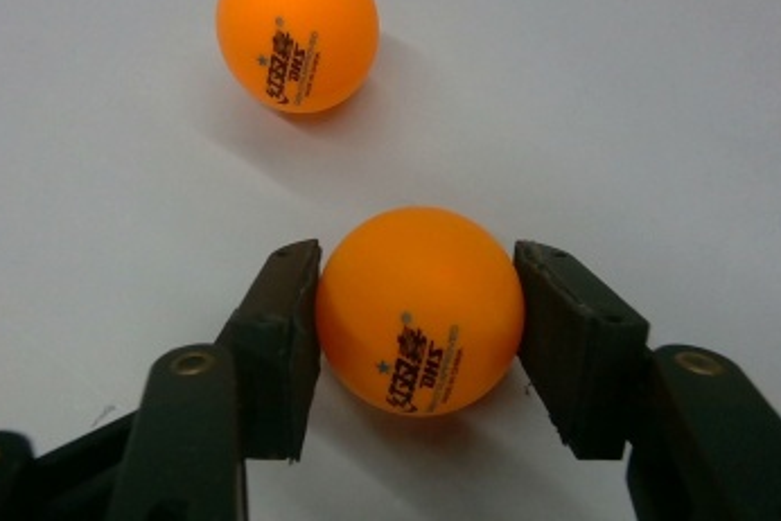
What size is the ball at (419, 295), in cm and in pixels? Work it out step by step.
True span ≈ 3.2 cm
Edge pixels: (419, 208), (419, 416)
Apparent span = 416 − 208 = 208 px
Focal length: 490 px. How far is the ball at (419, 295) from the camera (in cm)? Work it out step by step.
Distance = focal length × true span ÷ apparent span = 490 × 3.2 ÷ 208 = 7.5 cm
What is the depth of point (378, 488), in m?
0.104
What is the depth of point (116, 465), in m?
0.064
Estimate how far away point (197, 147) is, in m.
0.135
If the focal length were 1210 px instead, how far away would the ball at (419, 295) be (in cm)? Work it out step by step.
Distance = focal length × true span ÷ apparent span = 1210 × 3.2 ÷ 208 = 18.6 cm
